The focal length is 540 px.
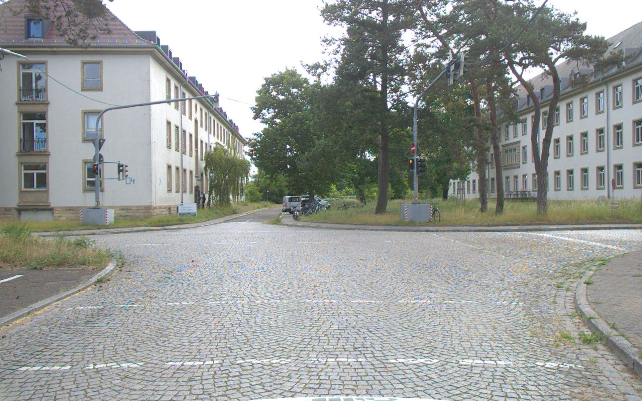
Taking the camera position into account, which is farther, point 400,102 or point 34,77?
point 34,77

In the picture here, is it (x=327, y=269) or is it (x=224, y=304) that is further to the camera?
(x=327, y=269)

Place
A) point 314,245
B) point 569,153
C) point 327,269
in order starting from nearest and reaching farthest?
point 327,269 → point 314,245 → point 569,153

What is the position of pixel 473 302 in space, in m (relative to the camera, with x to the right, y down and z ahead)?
(2.21, 1.52, 8.13)

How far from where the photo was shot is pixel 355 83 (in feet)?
110

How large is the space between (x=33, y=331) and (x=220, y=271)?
200 inches

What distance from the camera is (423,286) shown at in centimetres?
942

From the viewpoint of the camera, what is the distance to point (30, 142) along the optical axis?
40.9m

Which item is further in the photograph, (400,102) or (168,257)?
(400,102)

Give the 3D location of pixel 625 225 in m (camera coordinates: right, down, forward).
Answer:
(14.30, 1.30, 25.82)

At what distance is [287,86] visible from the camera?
48.9m

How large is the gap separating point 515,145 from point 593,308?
69305mm

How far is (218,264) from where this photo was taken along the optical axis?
43.1ft

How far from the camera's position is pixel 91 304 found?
852 centimetres

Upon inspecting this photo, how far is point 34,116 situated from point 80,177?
5.40 meters

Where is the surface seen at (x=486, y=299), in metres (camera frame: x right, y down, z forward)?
(2.50, 1.52, 8.43)

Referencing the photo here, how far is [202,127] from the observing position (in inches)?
2361

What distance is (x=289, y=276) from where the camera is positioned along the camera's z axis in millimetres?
10673

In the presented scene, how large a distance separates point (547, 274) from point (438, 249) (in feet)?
17.1

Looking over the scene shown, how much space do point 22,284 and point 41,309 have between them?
221cm

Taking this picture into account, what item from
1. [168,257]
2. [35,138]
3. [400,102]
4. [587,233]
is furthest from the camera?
[35,138]

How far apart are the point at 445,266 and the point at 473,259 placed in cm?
172

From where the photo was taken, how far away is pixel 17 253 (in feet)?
39.5
